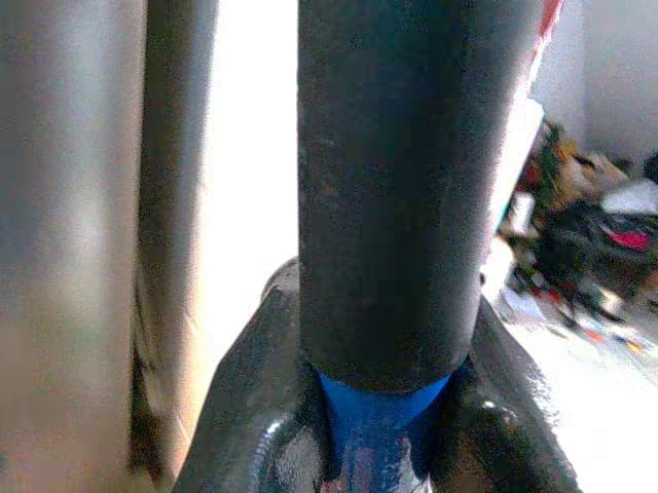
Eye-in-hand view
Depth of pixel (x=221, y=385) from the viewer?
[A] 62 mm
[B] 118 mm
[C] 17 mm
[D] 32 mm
[A]
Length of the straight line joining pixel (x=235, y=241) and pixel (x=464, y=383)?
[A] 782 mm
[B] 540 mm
[B]
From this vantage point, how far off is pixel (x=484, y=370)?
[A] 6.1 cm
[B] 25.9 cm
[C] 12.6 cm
[A]
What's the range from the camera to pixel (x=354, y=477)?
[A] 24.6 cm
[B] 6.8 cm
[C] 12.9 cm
[B]
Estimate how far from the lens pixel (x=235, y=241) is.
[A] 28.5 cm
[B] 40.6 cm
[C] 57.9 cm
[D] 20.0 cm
[C]
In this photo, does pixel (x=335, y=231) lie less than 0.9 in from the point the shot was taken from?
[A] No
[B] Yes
[A]
